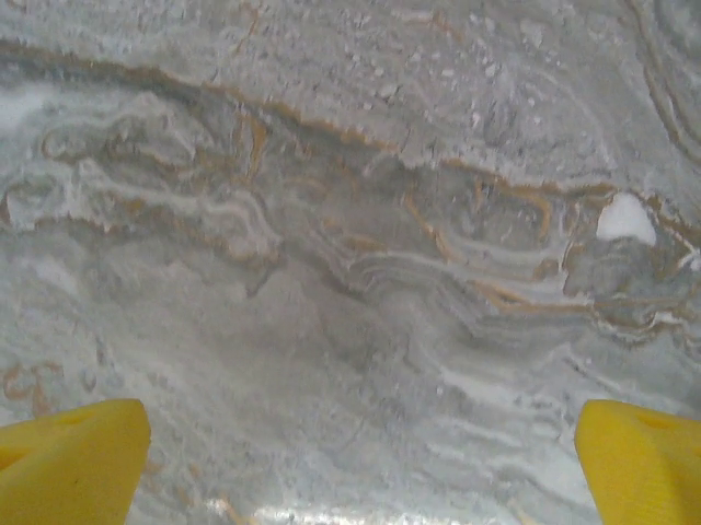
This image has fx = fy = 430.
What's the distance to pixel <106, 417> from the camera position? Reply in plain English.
Pixel <106, 417> sits 3.2 inches from the camera.
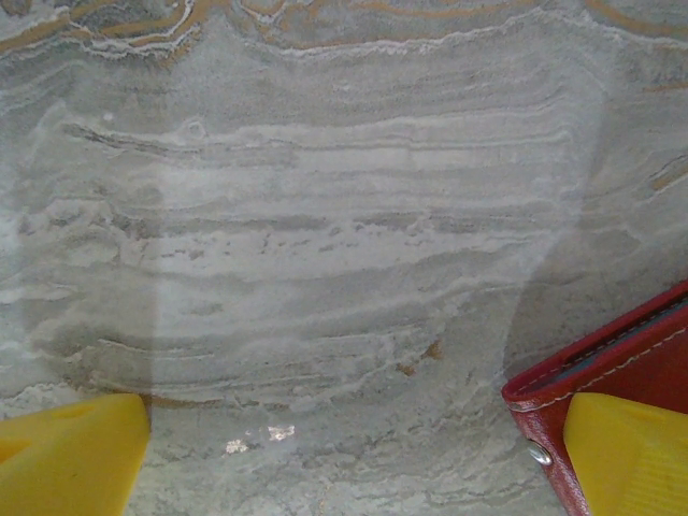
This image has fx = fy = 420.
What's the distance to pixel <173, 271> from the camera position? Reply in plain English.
Pixel <173, 271> sits 3.6 inches from the camera.
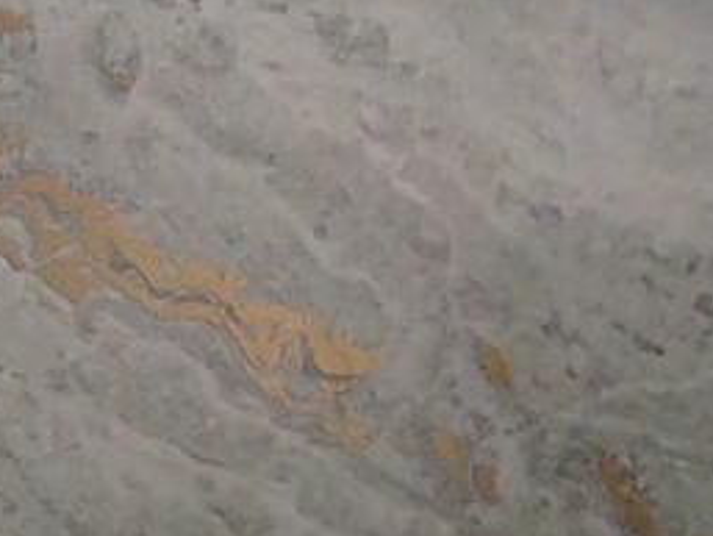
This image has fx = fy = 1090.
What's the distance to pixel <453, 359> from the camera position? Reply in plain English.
Pixel <453, 359> sits 4.0 inches from the camera.
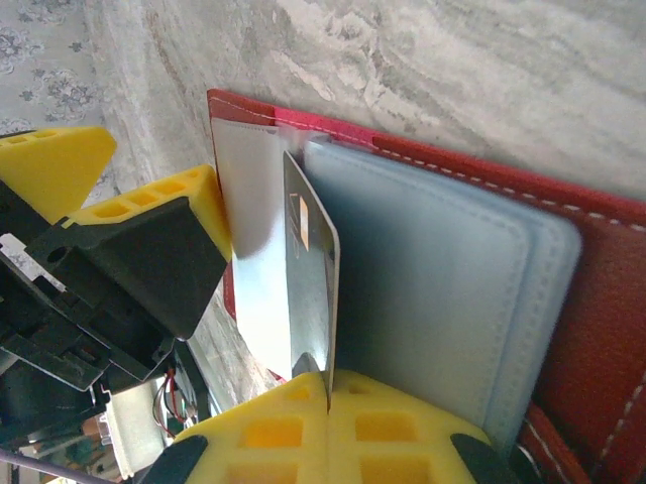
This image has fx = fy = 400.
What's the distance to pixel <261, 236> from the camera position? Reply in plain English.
Pixel <261, 236> sits 5.4 inches from the camera.
